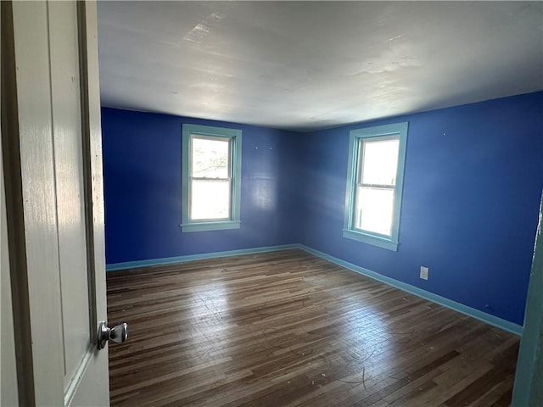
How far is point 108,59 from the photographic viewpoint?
2.06m

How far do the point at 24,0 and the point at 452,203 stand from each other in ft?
11.9

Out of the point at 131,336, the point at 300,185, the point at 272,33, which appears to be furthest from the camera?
the point at 300,185

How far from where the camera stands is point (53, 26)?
488 millimetres

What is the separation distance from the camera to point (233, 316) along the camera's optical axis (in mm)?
2752

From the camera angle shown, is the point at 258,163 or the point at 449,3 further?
the point at 258,163

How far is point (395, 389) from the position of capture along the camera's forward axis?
6.14 ft

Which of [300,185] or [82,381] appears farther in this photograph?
[300,185]

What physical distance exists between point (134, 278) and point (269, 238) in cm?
240

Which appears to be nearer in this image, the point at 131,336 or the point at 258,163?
the point at 131,336

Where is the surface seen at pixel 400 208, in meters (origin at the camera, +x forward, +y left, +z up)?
(3.63, -1.69, -0.06)

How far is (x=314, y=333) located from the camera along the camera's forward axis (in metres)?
2.50

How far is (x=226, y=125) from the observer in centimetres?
450

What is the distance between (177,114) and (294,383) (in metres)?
3.60

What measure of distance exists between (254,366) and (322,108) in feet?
9.20

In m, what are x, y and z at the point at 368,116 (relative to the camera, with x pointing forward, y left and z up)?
(3.69, -1.30, 1.16)

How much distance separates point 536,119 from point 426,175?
42.2 inches

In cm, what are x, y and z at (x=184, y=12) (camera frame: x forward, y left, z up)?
(144, 45, 100)

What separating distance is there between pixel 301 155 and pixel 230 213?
1.77m

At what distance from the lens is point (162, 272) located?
12.7ft

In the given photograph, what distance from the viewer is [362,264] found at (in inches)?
164

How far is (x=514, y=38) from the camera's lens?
158 centimetres

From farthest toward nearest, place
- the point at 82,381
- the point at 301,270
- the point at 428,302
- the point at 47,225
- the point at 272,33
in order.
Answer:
1. the point at 301,270
2. the point at 428,302
3. the point at 272,33
4. the point at 82,381
5. the point at 47,225
